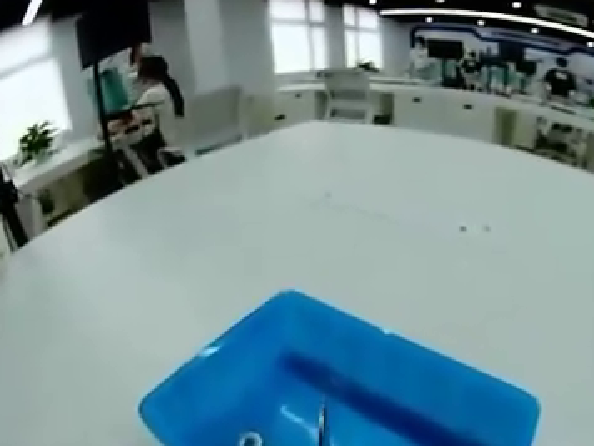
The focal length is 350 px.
sensor-to-surface at 221,181 distance: 0.64 metres
the surface at 261,279 distance from the surface at 442,60: 5.54 metres
farthest of the surface at 556,92 and the surface at 261,279: The surface at 556,92
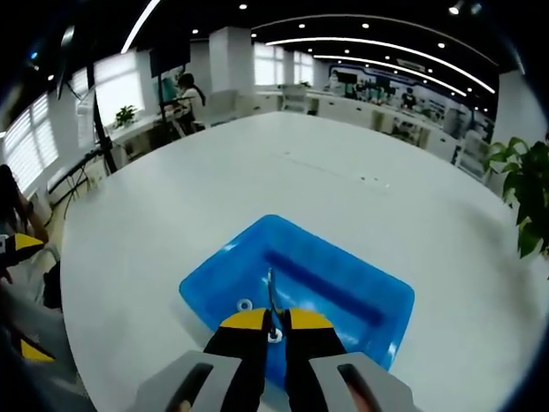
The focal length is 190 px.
sensor-to-surface at 329,89 distance: 4.56 metres
the surface at 407,306 distance from the surface at 237,292: 0.16 metres
farthest of the surface at 274,229 and the surface at 407,306: The surface at 274,229
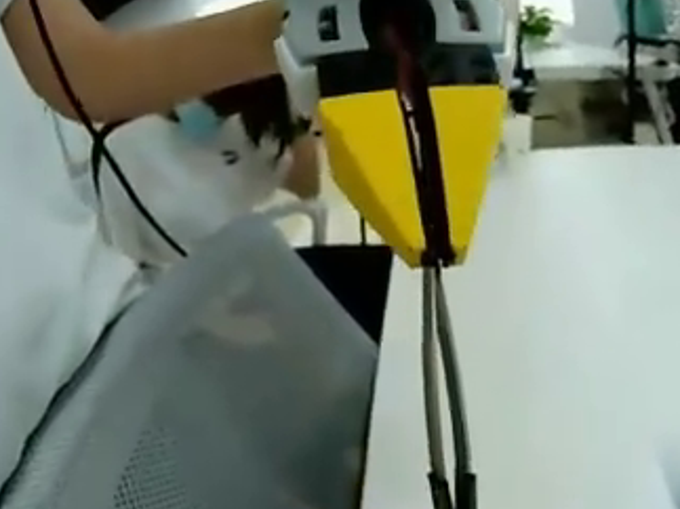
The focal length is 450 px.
sensor-to-surface at 238,478 distance: 0.24 metres
the surface at 125,280 distance from the surface at 241,184: 0.66 metres
farthest of the surface at 584,251 and the surface at 125,280: The surface at 584,251
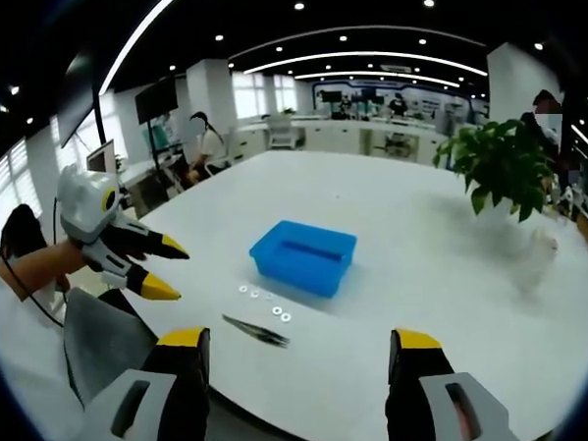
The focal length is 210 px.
sensor-to-surface at 280,141 distance: 3.08 metres
the surface at 336,267 distance from the surface at 252,142: 3.40 metres
farthest of the surface at 336,267 and the surface at 252,142: The surface at 252,142
